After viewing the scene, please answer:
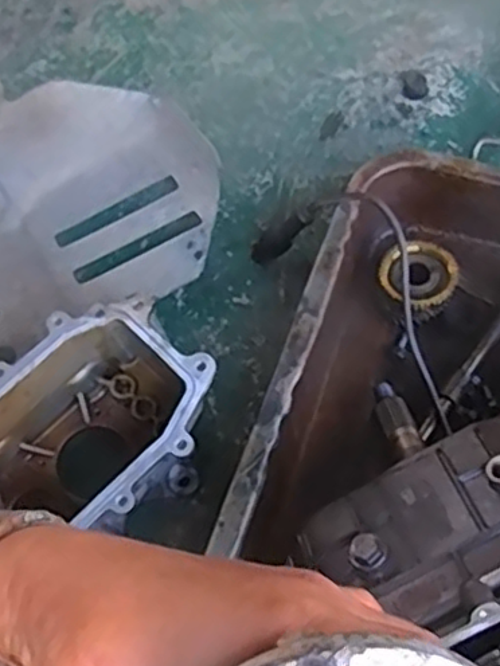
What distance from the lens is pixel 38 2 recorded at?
1.078m

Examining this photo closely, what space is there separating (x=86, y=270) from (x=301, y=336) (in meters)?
0.283

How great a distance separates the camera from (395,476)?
23.71 inches

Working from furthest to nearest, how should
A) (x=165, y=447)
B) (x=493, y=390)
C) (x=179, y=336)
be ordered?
(x=179, y=336), (x=493, y=390), (x=165, y=447)

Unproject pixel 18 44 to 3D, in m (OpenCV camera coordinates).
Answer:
(-0.290, -0.363, 1.041)

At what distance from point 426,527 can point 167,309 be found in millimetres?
387

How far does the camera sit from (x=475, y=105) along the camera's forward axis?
922 millimetres

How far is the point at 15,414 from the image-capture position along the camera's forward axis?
704 millimetres

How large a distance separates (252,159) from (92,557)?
2.442 ft

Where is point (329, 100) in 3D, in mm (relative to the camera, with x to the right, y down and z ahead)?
(97, -279, 951)

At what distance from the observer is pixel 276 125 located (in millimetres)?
951

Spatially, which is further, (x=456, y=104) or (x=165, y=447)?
(x=456, y=104)

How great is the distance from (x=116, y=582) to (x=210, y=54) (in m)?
0.894

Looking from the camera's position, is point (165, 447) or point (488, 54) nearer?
point (165, 447)

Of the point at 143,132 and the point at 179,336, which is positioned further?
the point at 143,132

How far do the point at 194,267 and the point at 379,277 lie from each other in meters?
0.196

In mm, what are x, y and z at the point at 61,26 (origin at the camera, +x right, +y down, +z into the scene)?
(-240, -393, 1055)

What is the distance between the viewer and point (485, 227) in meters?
0.814

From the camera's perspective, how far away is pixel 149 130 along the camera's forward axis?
3.023 ft

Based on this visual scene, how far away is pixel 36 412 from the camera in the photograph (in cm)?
75.1

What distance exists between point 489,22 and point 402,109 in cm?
17.3

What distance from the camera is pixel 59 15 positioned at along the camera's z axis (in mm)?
1065

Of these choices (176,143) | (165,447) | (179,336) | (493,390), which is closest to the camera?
(165,447)
